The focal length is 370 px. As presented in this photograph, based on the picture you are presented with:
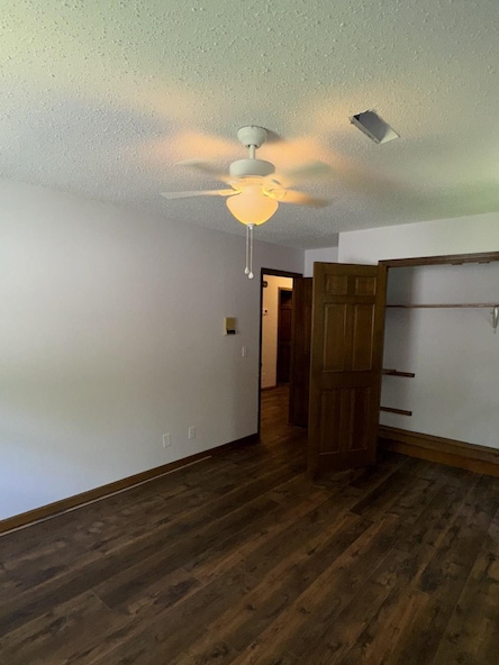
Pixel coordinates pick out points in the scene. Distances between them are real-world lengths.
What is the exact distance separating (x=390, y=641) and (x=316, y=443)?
6.26 feet

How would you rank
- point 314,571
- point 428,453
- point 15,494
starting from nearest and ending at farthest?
point 314,571 → point 15,494 → point 428,453

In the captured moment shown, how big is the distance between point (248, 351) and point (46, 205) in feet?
8.02

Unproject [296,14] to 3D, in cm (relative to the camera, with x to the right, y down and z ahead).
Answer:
(14, -93, 117)

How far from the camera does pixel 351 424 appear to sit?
3.64 meters

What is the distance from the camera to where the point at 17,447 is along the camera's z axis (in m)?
2.69

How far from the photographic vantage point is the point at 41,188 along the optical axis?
2.85 meters

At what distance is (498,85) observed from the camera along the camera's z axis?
1.45 meters

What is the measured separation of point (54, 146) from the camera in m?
2.18

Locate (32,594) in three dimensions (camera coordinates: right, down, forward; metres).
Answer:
(-1.24, 1.51, 2.02)

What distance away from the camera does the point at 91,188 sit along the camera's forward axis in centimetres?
286

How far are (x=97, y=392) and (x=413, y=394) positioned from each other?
333 cm

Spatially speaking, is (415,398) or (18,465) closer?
(18,465)

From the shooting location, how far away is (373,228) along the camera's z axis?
3.91m

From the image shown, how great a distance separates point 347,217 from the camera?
136 inches

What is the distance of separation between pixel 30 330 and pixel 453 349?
394 cm

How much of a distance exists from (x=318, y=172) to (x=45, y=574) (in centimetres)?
293

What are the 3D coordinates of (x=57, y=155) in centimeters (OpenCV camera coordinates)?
(-110, -101, 230)

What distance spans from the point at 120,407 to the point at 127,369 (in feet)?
1.13

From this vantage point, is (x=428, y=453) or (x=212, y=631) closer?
(x=212, y=631)

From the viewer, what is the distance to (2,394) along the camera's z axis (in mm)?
2640

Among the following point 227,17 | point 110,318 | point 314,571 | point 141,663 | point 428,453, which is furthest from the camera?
point 428,453
